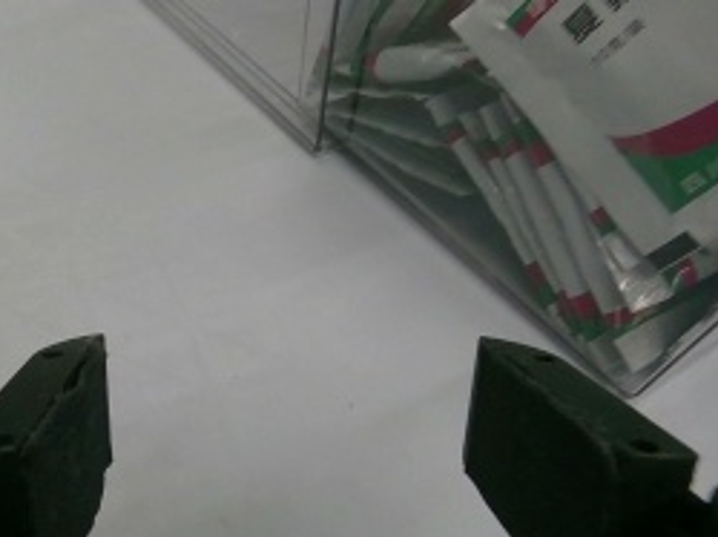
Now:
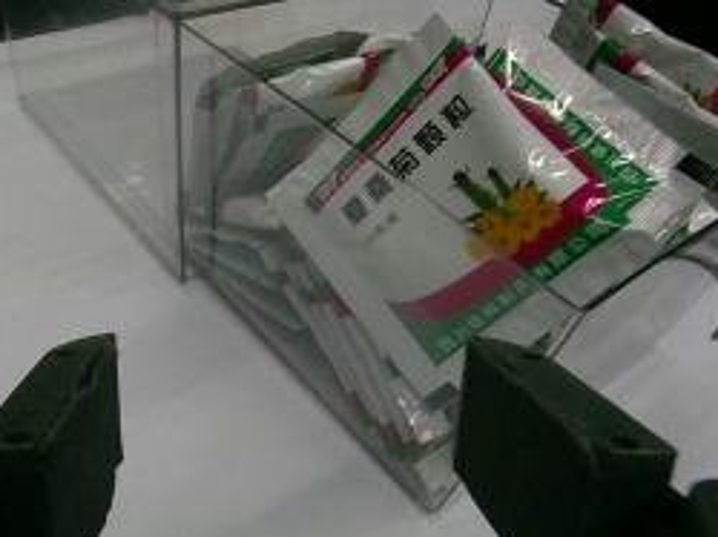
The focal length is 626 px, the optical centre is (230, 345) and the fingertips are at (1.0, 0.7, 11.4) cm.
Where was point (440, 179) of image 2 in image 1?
out of view
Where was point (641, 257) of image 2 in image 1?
out of view
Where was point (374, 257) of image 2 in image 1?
[601, 80]
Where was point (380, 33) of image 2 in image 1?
out of view
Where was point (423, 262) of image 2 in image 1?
[673, 79]
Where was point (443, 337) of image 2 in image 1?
[688, 175]
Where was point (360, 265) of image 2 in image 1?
[577, 95]
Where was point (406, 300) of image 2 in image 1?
[639, 132]
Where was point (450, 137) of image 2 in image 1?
out of view
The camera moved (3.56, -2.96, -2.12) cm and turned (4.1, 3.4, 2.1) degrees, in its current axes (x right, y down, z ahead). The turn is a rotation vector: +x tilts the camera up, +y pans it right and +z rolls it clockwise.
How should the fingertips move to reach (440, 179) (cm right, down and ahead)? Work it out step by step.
Match in image 1: out of view, so can't triangulate
Depth by eye ≈ 16.4 cm
Right of the camera = (x - centre x) × depth / focal length = (440 - 230) × 16.4 / 626 = 5.5 cm
Down from the camera = (y - centre y) × depth / focal length = (179 - 345) × 16.4 / 626 = -4.3 cm
From the fingertips = (right, down, depth) - fingertips = (5.5, -4.3, 16.4) - (1.0, 0.7, 11.4) = (4.5, -5.0, 5.0) cm
Between the fingers? no
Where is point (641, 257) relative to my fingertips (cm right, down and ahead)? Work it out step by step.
Match in image 1: out of view, so can't triangulate
Depth by eye ≈ 14.3 cm
Right of the camera = (x - centre x) × depth / focal length = (641 - 230) × 14.3 / 626 = 9.4 cm
Down from the camera = (y - centre y) × depth / focal length = (257 - 345) × 14.3 / 626 = -2.0 cm
From the fingertips = (right, down, depth) - fingertips = (9.4, -2.0, 14.3) - (1.0, 0.7, 11.4) = (8.4, -2.7, 2.9) cm
Between the fingers? no
